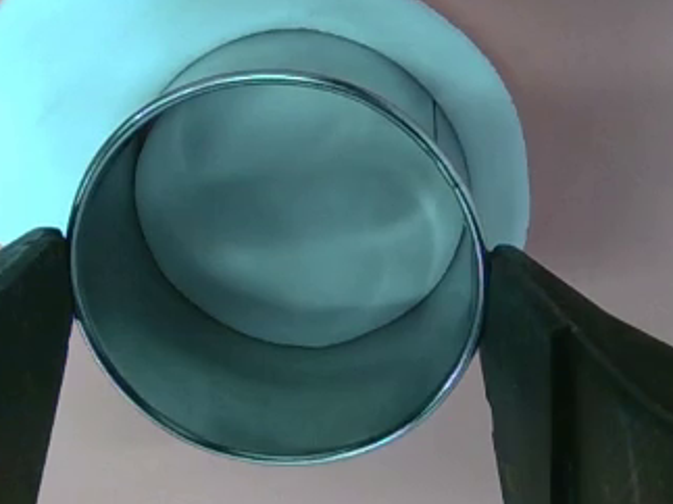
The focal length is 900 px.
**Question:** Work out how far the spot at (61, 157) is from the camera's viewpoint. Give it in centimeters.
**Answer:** 17.1

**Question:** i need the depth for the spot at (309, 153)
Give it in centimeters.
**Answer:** 16.6

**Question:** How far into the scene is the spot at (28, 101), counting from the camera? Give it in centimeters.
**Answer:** 16.6

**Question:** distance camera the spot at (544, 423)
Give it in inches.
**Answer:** 4.2

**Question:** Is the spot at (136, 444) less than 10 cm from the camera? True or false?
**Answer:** false

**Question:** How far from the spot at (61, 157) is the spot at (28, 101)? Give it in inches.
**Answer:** 0.5

